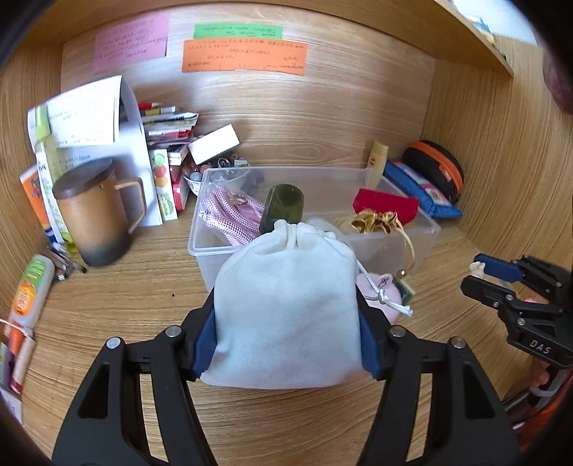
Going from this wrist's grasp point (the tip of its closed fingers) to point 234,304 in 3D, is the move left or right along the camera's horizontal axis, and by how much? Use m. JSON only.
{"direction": "left", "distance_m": 0.021}

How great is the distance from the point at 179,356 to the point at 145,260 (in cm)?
21.4

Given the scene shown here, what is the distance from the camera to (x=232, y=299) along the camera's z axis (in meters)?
0.087

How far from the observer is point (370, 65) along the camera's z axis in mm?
316

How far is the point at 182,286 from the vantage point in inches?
8.23

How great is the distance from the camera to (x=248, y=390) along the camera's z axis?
0.450 ft

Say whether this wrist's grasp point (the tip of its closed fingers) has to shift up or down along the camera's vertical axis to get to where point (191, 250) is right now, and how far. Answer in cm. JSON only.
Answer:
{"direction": "up", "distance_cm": 2.1}

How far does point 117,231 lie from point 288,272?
0.237 m

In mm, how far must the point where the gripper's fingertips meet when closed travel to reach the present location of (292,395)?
93

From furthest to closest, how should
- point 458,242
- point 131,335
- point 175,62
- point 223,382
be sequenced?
point 458,242, point 175,62, point 131,335, point 223,382

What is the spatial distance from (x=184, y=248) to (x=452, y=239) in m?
0.447

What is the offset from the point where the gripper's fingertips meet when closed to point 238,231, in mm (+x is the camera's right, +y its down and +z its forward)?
(-44, -35, 69)

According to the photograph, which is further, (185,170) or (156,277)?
(185,170)

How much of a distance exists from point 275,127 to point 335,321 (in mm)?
363

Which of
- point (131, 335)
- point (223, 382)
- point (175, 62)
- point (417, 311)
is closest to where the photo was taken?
point (223, 382)

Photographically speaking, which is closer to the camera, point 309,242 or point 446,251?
point 309,242

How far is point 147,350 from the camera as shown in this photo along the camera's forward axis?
0.062m

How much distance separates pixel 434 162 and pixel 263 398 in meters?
0.454

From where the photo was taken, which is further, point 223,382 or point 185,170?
point 185,170

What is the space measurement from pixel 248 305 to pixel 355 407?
13.7cm

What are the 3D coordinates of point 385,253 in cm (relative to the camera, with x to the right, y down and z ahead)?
(10.1, 2.2, 21.0)

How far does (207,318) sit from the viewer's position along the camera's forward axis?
8.0 cm

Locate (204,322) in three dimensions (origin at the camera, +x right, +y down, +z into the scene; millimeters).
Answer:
(-32, 35, 77)

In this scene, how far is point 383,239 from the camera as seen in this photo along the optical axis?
19.2 centimetres

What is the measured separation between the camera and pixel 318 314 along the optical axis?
0.080 m

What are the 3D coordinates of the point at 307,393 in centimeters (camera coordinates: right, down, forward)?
(1.6, 12.7, 13.9)

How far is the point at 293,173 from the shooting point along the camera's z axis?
298 mm
